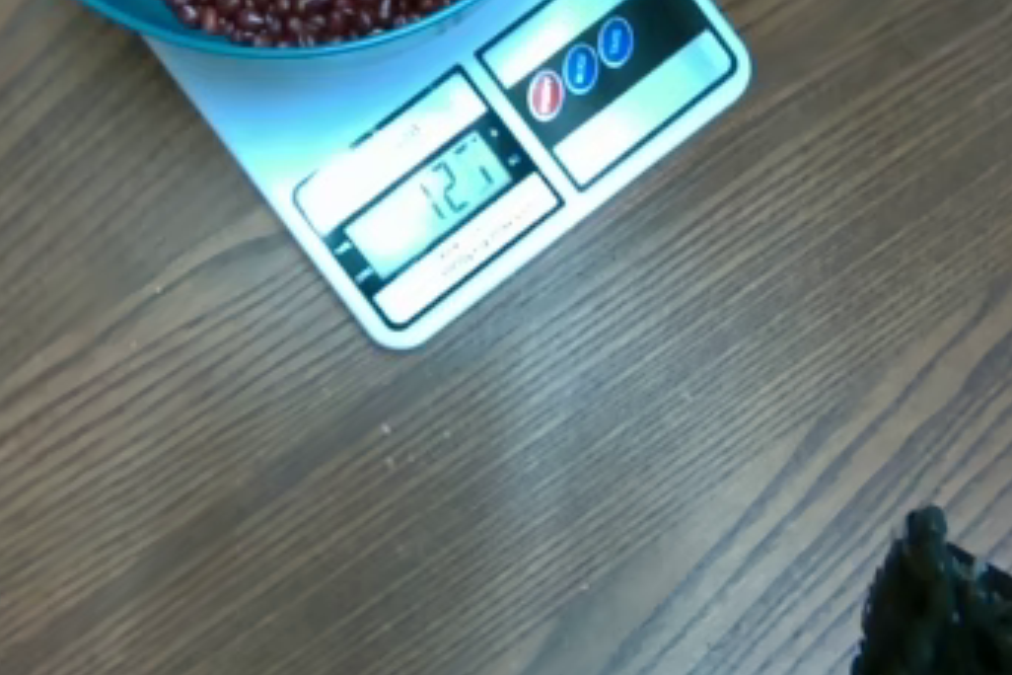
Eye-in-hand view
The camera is 32 cm above the table.
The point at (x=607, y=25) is 2 cm above the table.
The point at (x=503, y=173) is 2 cm above the table.
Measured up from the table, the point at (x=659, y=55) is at 2 cm.
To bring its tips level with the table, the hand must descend 22 cm.
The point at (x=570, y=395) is 0 cm above the table.
